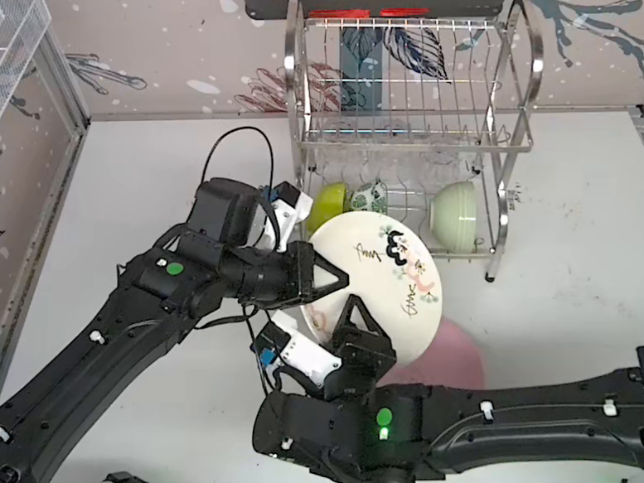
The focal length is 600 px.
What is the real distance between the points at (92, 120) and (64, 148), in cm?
8.0
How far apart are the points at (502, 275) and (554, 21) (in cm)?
49.0
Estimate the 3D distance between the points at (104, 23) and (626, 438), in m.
1.046
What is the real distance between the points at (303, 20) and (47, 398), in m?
0.618
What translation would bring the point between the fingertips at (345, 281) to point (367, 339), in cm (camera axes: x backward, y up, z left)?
9.5, -4.5, -2.3
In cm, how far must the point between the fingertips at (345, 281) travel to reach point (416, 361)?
12.9
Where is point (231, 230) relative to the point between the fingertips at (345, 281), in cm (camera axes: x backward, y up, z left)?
13.0, 7.7, 12.0
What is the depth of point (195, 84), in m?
1.230
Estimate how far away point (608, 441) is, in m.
0.437
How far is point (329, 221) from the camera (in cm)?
75.5
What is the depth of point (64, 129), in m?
1.249
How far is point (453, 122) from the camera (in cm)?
105.2
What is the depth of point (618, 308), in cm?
95.7
